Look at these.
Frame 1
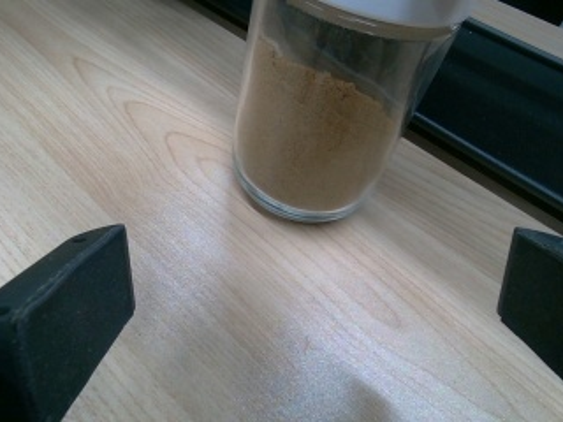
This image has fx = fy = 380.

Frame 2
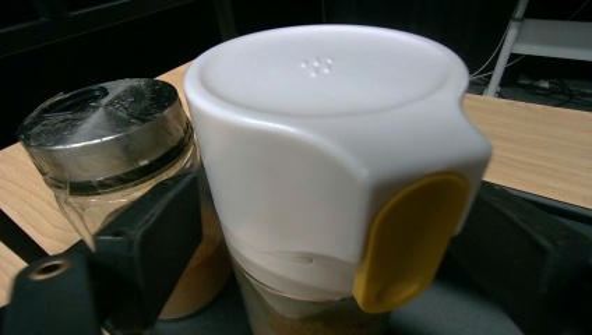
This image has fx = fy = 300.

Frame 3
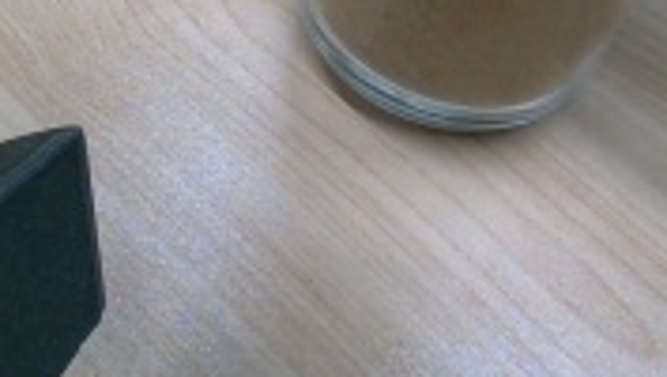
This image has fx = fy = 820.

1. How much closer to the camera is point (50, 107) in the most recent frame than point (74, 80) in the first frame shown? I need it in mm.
41 mm
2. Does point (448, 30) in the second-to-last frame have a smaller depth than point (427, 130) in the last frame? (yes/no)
no
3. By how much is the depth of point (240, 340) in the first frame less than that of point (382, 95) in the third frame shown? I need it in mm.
27 mm
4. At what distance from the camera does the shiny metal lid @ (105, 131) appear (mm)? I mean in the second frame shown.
103 mm
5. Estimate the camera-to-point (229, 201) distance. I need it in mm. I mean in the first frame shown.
129 mm
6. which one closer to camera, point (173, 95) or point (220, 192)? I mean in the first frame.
point (220, 192)
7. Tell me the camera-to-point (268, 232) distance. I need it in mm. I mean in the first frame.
123 mm
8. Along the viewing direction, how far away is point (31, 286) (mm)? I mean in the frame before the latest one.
53 mm
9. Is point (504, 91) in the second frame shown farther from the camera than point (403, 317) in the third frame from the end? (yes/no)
yes
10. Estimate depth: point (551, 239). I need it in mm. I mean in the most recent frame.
118 mm
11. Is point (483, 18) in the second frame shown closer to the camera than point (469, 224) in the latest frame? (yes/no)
no
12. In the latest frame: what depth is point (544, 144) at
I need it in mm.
129 mm
